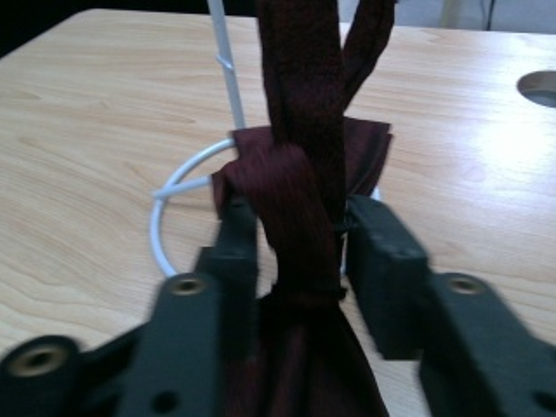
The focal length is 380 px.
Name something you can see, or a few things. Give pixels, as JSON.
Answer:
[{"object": "strap", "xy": [303, 131]}]

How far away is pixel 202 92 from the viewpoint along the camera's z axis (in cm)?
32.9

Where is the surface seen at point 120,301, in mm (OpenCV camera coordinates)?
(-83, 49, 198)

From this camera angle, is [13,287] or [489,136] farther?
[489,136]

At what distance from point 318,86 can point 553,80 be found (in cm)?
27.2

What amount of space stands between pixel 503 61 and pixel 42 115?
0.403 m

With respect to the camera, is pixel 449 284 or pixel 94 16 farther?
pixel 94 16

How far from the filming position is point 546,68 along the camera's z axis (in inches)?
10.97

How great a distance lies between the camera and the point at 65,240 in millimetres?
236

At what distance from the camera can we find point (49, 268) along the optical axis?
0.730ft

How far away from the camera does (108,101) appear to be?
34.8cm

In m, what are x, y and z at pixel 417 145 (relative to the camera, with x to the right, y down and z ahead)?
(0.090, -0.041, 0.244)

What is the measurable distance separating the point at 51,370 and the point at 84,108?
348 millimetres

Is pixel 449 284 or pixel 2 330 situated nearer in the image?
pixel 449 284

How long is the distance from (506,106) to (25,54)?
1.733 ft

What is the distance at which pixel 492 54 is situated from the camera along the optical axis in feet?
0.980

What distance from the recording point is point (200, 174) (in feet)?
0.838

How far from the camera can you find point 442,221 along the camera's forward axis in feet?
0.666
